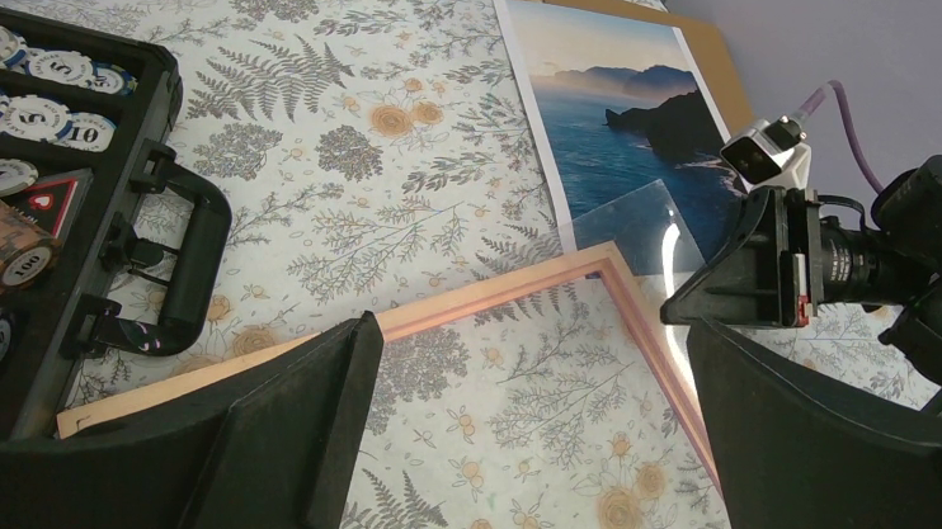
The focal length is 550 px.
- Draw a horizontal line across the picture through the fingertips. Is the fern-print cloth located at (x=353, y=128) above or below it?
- above
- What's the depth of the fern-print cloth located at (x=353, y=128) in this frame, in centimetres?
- 51.3 cm
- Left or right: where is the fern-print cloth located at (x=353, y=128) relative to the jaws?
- left
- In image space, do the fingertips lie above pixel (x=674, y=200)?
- no
